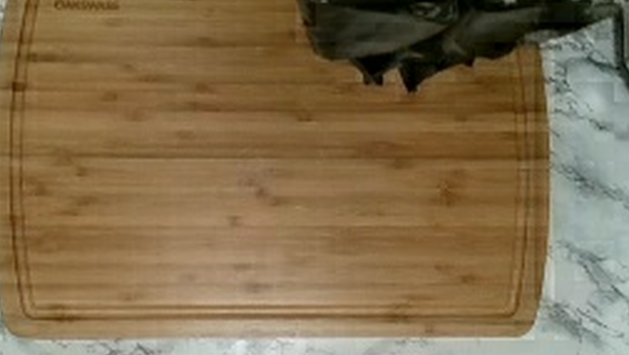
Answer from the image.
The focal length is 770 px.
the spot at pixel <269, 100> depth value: 0.587 meters.
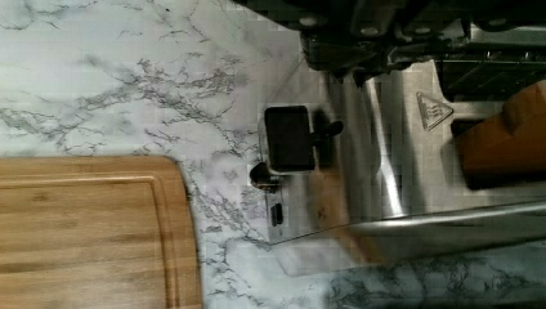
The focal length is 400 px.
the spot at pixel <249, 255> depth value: 0.348 meters.
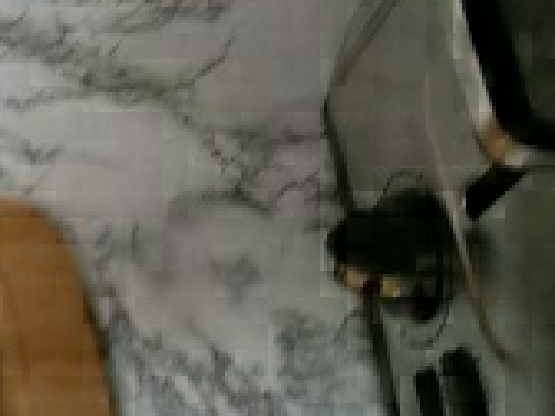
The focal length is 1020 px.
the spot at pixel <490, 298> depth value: 0.200 meters.
